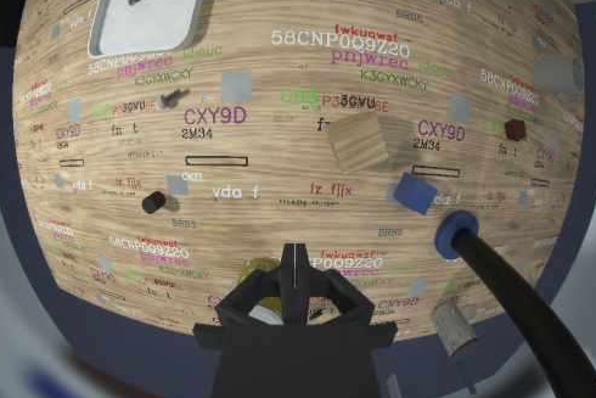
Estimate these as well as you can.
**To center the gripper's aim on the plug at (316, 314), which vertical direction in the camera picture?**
Down.

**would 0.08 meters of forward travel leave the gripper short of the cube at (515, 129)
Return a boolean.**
True

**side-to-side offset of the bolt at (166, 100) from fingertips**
Left 0.172 meters.

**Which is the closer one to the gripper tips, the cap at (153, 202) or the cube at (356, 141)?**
The cube.

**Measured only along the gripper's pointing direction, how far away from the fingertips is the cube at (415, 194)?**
0.121 meters.

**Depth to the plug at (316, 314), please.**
0.383 meters.

